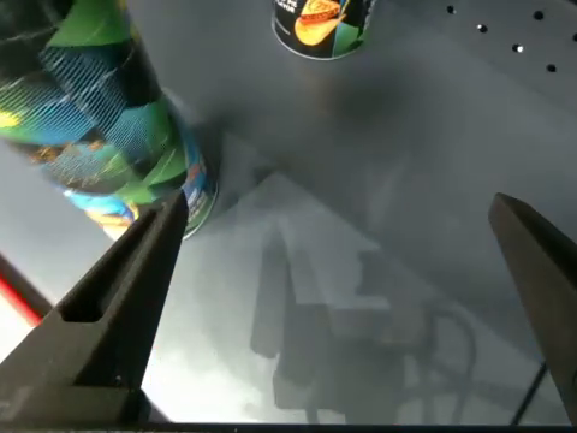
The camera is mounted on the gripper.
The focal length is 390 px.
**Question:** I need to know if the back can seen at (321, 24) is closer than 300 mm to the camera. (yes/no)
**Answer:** yes

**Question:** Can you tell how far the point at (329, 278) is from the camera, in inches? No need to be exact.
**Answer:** Approximately 9 in.

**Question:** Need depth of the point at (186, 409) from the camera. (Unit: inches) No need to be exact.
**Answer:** Its depth is about 8 in.

